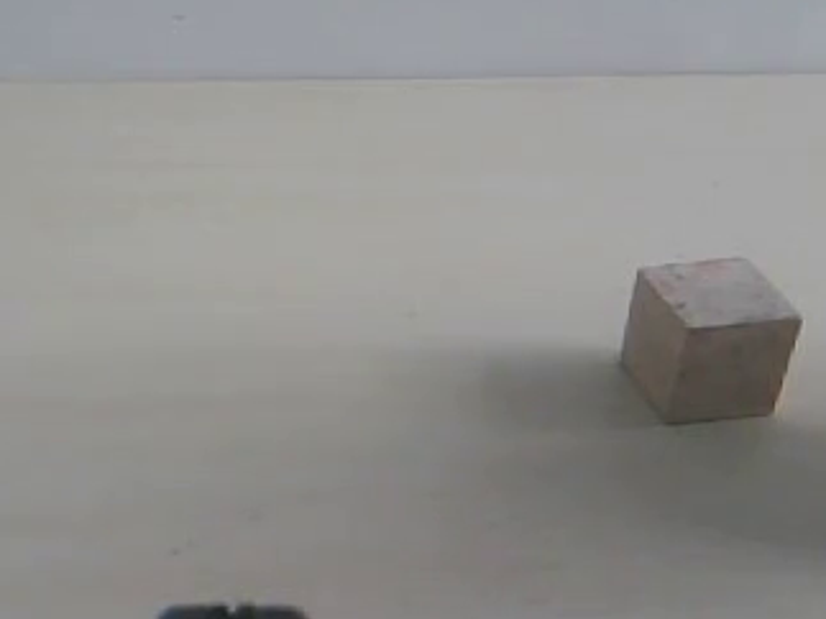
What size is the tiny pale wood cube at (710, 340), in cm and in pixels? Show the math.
Real size ≈ 5.7 cm
Endpoints: (624, 348), (799, 332)
Apparent size = √((799 - 624)² + (348 - 332)²) = 176 px
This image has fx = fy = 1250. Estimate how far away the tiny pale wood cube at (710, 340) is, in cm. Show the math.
Distance = focal length × real size / apparent size = 1250 × 5.7 / 176 = 40.5 cm
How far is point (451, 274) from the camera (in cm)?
50.9
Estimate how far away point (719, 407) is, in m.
0.427
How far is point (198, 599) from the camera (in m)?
0.364
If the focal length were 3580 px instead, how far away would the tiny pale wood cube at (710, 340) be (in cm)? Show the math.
Distance = focal length × real size / apparent size = 3580 × 5.7 / 176 = 115.9 cm
